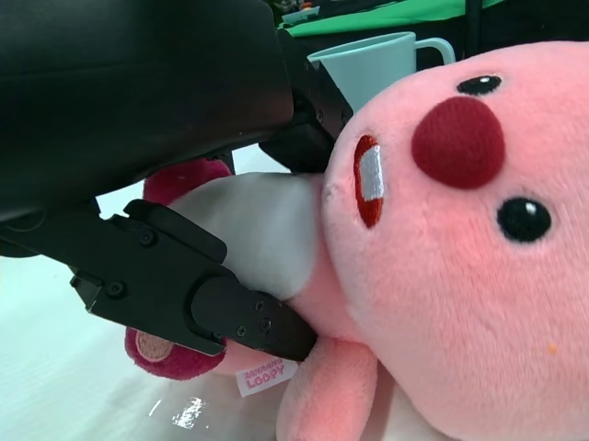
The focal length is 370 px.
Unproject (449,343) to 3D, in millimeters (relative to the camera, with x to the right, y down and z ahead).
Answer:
(29, 24, 71)

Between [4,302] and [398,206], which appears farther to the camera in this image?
[4,302]

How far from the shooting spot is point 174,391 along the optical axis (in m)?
0.14

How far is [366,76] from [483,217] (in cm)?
22.4

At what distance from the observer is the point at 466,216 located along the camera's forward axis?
7.0 cm

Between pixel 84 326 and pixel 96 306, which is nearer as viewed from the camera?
pixel 96 306

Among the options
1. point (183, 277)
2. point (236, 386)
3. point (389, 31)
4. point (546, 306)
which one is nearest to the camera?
point (546, 306)

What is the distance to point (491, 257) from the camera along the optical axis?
0.221 feet

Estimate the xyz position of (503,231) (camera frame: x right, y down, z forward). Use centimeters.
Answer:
(3.8, 0.2, 6.7)

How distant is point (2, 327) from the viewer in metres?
0.20

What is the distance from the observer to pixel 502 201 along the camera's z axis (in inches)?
2.69

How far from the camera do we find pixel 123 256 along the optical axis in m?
0.08

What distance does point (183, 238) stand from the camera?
92mm

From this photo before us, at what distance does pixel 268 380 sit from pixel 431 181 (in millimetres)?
97

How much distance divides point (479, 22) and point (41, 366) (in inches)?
31.87

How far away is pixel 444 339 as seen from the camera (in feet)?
0.23
